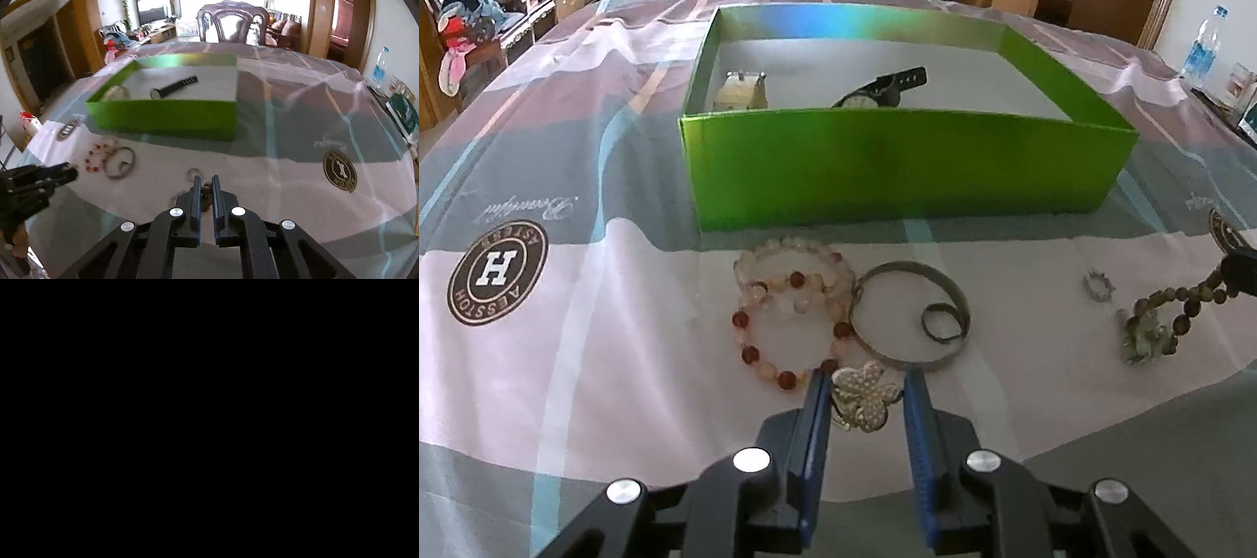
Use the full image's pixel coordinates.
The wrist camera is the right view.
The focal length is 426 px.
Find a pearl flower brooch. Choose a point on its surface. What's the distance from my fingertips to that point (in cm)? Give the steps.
Where the fingertips would meet: pixel (865, 383), depth ≈ 13.1 cm
Pearl flower brooch: pixel (865, 405), depth ≈ 11.8 cm
Forward = object depth − fingertip depth = 11.8 − 13.1 = -1.3 cm
Right of the fingertips ≈ 0.0 cm
Down from the fingertips ≈ 0.3 cm
Distance = √(forward² + right² + down²) = √((-1.3)² + 0.0² + 0.3²) = 1.3 cm
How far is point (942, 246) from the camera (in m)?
0.239
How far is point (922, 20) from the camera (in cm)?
33.9
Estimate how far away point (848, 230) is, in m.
0.238
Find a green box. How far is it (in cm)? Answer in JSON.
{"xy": [906, 173], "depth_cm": 22.0}
